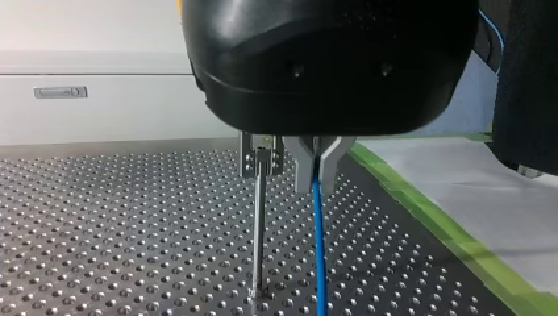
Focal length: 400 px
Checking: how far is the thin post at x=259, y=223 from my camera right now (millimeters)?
296 mm.
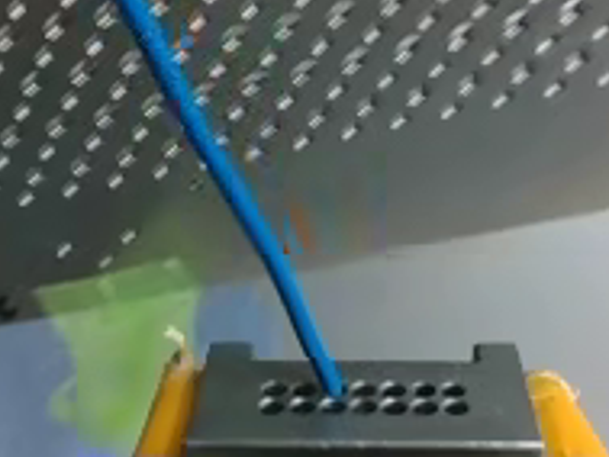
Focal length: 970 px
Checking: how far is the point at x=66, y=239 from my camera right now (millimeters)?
425 mm.
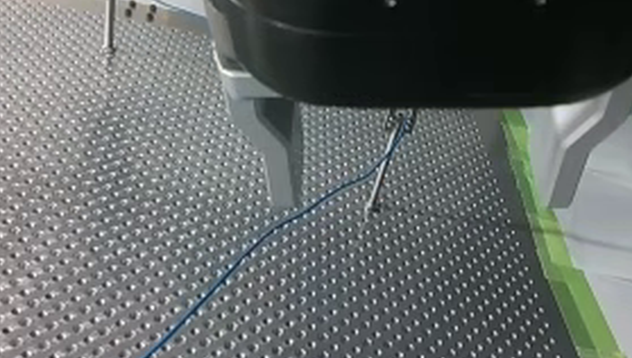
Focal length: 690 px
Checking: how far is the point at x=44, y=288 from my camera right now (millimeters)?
594 mm.
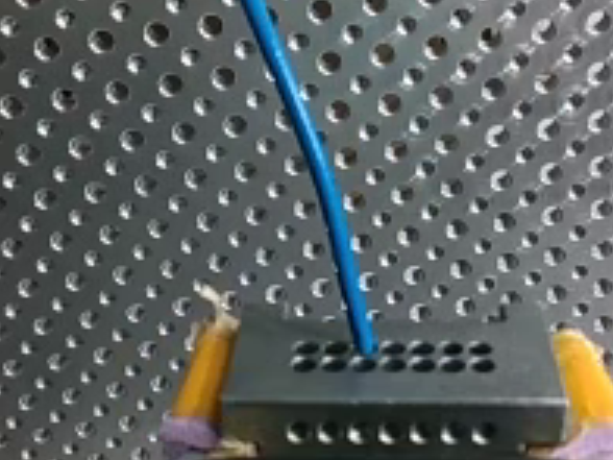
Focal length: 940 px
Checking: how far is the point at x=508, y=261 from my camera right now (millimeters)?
397 mm.
